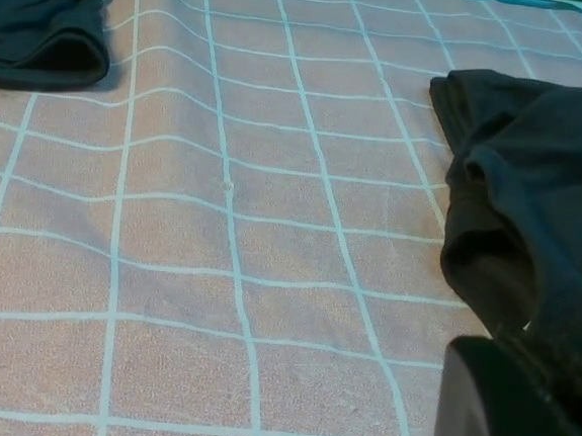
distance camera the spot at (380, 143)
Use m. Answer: 0.473 meters or so.
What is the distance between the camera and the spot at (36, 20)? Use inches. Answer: It's 18.9 inches away.
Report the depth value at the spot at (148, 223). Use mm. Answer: Roughly 373 millimeters.
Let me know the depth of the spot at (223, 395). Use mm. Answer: Roughly 309 millimeters from the viewpoint.
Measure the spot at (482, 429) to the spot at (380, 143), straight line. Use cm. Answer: They're about 37.6 centimeters apart.
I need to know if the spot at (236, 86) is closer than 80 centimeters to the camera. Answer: Yep
